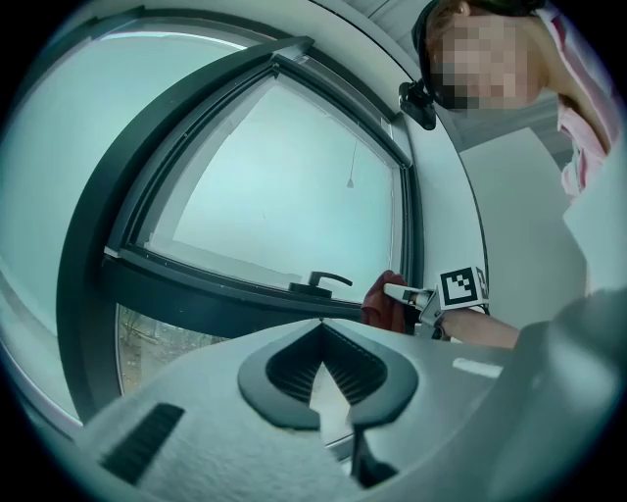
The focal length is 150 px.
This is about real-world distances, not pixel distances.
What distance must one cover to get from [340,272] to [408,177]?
0.64 meters

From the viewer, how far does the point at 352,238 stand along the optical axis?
498 mm

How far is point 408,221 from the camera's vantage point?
1.965 feet

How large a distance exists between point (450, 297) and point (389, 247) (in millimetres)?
472

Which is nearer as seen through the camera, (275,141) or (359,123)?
(275,141)

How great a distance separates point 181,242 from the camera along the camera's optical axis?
0.814 ft

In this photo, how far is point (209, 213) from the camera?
28.4cm

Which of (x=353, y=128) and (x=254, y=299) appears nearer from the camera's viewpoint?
(x=254, y=299)

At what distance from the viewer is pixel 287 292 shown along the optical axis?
30.3cm

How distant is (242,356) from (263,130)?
0.53 metres

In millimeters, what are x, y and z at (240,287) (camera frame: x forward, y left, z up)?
(247, 137, -70)

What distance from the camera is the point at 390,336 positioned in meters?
0.07

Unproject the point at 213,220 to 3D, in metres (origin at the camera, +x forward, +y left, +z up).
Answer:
(0.287, 0.229, 0.065)

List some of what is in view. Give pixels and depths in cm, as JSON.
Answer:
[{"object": "cloth", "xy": [380, 299], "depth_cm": 28.9}]

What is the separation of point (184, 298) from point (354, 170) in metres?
0.66

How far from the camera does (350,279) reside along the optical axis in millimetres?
472

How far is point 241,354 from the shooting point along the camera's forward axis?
0.06m

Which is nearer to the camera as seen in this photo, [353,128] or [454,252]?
[454,252]
